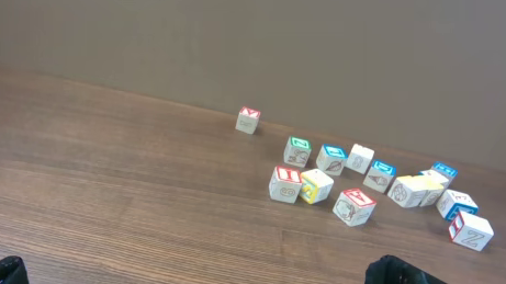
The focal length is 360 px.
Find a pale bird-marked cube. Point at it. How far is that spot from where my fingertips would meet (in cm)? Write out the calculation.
Where the fingertips would meet: pixel (201, 275), depth: about 9.5 cm
Pale bird-marked cube: pixel (470, 226), depth: about 40.9 cm
Forward = object depth - fingertip depth = 40.9 - 9.5 = 31.4 cm
Right of the fingertips: about 30.9 cm
Down from the fingertips: about 5.6 cm
Straight-line distance = sqrt(forward^2 + right^2 + down^2) = sqrt(31.4^2 + 30.9^2 + 5.6^2) = 44.4 cm
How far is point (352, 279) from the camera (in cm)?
34.4
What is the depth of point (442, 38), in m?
0.546
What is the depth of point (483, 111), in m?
0.594
